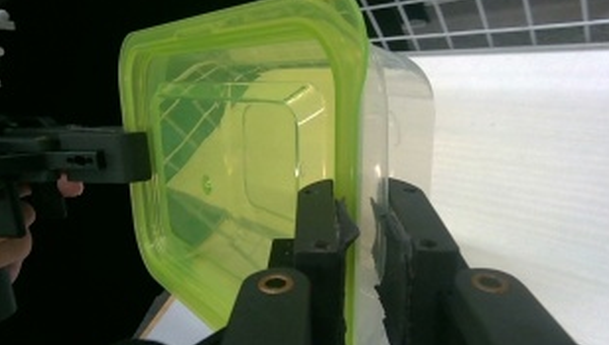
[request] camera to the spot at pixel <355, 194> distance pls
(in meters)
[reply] 0.095 m
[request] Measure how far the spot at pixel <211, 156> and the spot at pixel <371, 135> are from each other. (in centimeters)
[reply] 12.4 cm
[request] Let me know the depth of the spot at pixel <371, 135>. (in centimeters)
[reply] 9.5 cm
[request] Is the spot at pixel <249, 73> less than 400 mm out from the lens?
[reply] yep
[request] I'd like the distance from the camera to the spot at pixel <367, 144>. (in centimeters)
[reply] 9.5 cm
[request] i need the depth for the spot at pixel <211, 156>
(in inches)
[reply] 8.0 in
